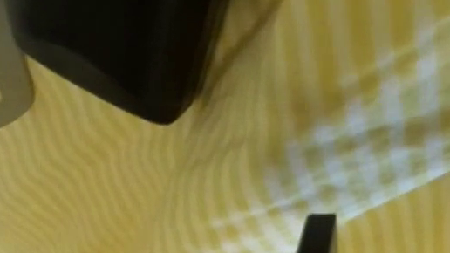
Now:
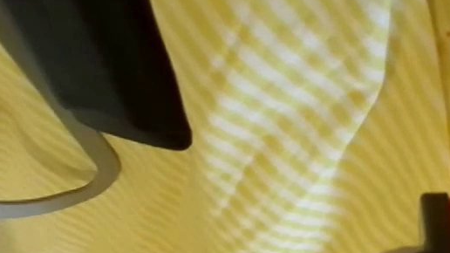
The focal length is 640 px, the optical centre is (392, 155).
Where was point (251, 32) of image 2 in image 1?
[415, 61]
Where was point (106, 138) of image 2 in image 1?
[32, 68]
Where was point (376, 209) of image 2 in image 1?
[370, 244]
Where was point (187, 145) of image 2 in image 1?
[171, 120]
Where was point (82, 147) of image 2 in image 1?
out of view
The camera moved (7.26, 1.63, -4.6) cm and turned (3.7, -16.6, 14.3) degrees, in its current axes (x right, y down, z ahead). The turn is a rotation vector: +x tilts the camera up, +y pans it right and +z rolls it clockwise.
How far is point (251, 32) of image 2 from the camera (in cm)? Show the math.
Match in image 1: (415, 61)
Lens distortion: small
With the camera's turn undone = (415, 61) rotated by (-3.7, 16.6, -14.3) degrees = (585, 73)
Parallax in x = 585 - 251 = 334 px
Pixels from centre = 585 - 392 = 193 px
Depth = (focal length * move right - pixels from centre * move ahead) / parallax = (640 * 7.26 - 193 * (-4.6)) / 334 = (4646.4 - (-887.8)) / 334 = 5534.2 / 334 = 16.6 cm
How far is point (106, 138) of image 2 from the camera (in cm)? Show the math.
Match in image 1: (32, 68)
Lens distortion: small
With the camera's turn undone = (32, 68) rotated by (-3.7, 16.6, -14.3) degrees = (242, 177)
Parallax in x = 242 - 106 = 136 px
Pixels from centre = 242 - 392 = -150 px
Depth = (focal length * move right - pixels from centre * move ahead) / parallax = (640 * 7.26 - (-150) * (-4.6)) / 136 = (4646.4 - 690) / 136 = 3956.4 / 136 = 29.1 cm
